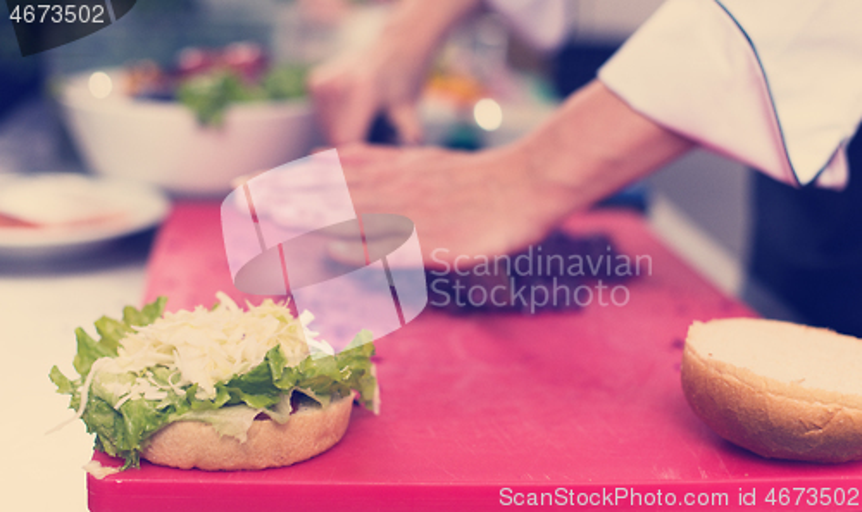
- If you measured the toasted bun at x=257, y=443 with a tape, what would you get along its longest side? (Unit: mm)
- 109 millimeters.
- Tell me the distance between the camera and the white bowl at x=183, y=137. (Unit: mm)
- 991 millimeters.
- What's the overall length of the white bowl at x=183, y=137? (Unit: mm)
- 209 millimeters.
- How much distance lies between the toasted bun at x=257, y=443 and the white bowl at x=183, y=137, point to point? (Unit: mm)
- 419 millimeters.
